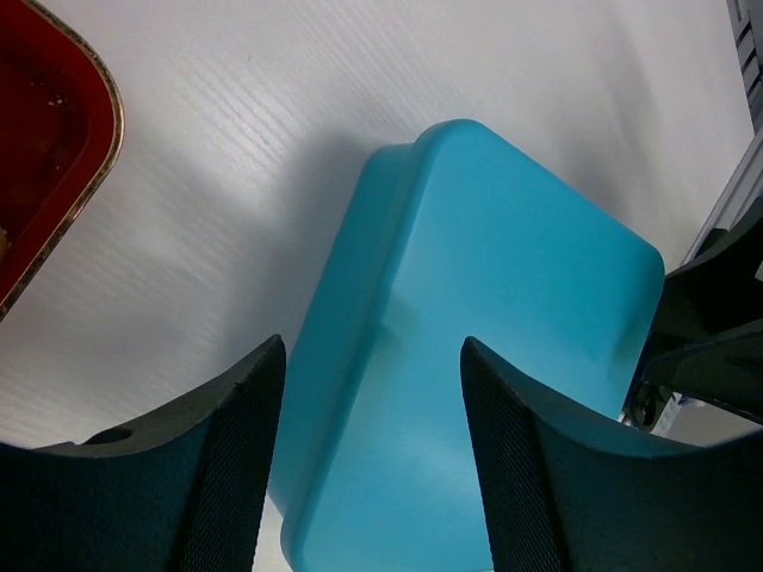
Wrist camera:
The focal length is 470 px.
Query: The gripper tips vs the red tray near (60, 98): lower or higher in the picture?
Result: lower
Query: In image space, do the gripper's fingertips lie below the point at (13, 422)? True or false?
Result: false
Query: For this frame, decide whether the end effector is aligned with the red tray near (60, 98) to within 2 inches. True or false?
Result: false
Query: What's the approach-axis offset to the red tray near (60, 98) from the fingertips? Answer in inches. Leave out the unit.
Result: 2.5
